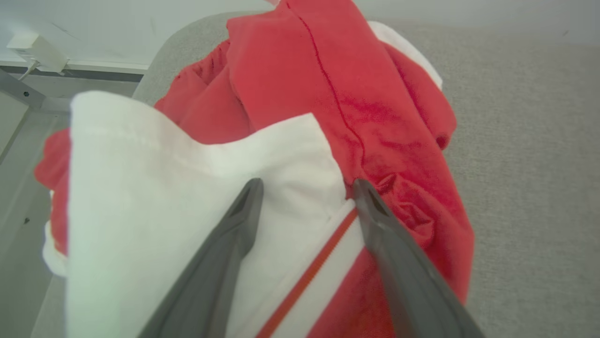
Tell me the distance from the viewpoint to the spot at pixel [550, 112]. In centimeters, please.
15.8 cm
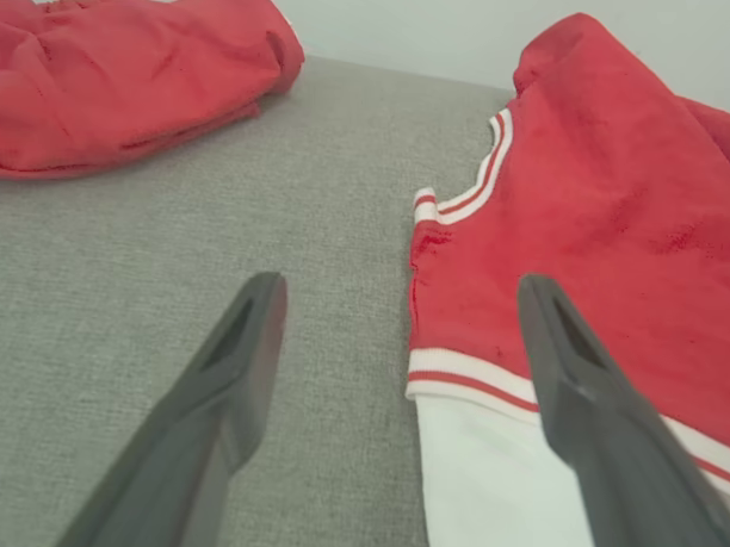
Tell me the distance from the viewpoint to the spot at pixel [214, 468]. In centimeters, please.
7.6 cm
